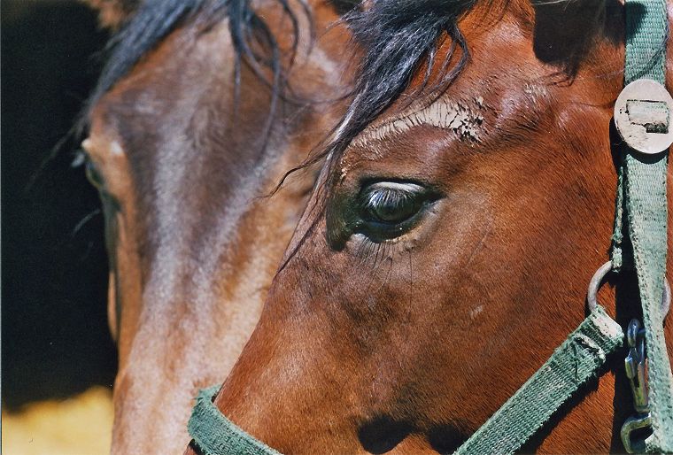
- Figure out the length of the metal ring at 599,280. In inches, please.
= 2.1
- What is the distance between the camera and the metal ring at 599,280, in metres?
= 0.788
